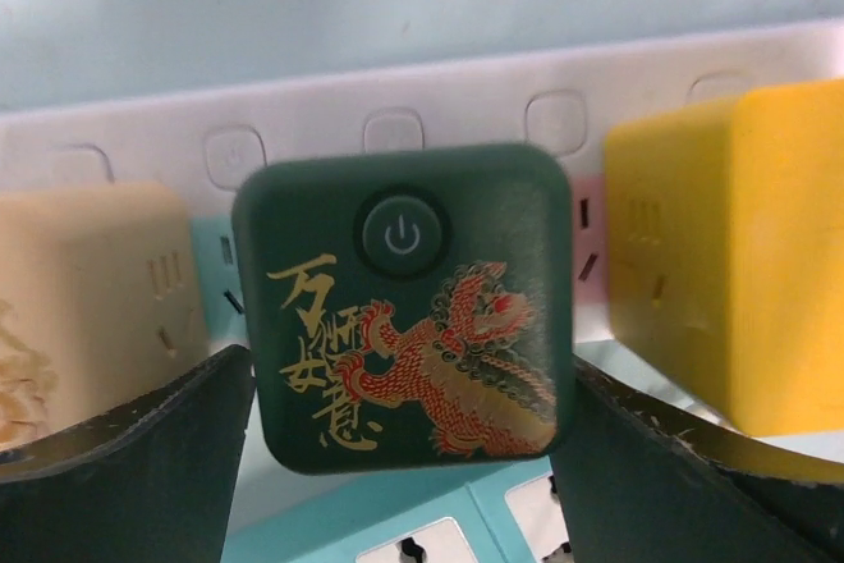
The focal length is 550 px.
(1) Choose whichever is farther from the gripper's fingertips, the yellow cube at (767,182) or the dark green cube at (403,247).
A. the dark green cube
B. the yellow cube
Solution: B.
(2) Based on the image, should the gripper go left or right to retreat from the white power strip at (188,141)?
A. left
B. right
Solution: B.
(3) The dark green cube at (403,247) stays put; to reach it, must the white power strip move farther from the camera or closer to it?
A. closer
B. farther
Solution: A.
(4) For moving the white power strip to the dark green cube at (403,247), state the direction in the image: up or down.
A. up
B. down
Solution: B.
